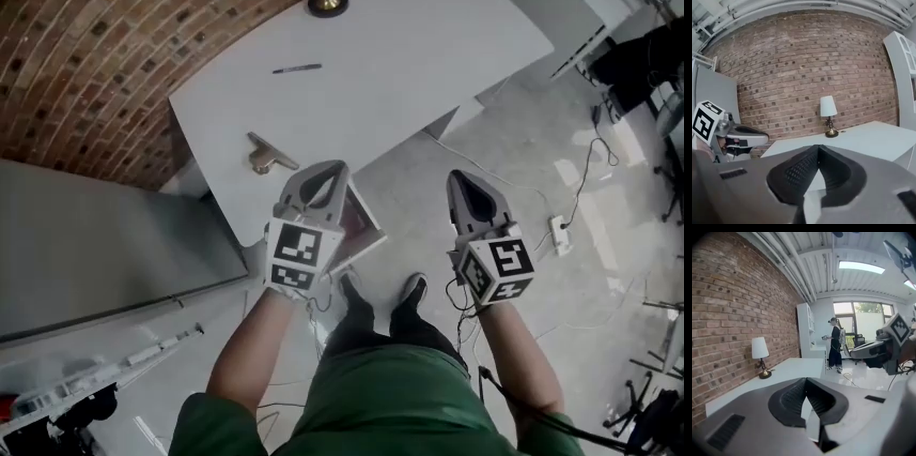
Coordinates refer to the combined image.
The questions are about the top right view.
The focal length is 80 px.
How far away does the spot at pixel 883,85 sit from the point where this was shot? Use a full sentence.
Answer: The estimated depth of the spot at pixel 883,85 from the camera is 29.5 inches.
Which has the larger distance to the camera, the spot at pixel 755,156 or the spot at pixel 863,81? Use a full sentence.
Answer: Between the spot at pixel 755,156 and the spot at pixel 863,81, the greater distance from the camera belongs to the spot at pixel 755,156.
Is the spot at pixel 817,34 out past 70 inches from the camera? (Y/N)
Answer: N
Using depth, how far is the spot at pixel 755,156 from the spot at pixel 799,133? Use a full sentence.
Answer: The distance separating the spot at pixel 755,156 and the spot at pixel 799,133 is roughly 26.9 inches.
